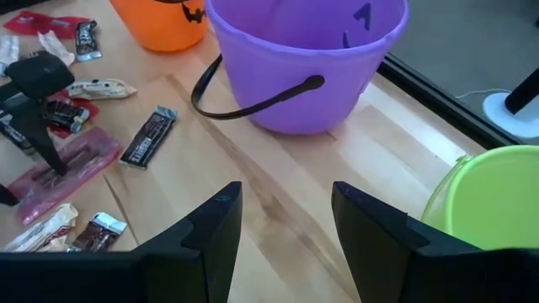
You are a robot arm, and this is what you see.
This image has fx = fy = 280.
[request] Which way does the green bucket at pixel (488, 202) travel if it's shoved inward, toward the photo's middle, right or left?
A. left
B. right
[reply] A.
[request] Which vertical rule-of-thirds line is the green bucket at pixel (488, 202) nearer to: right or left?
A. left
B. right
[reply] B.
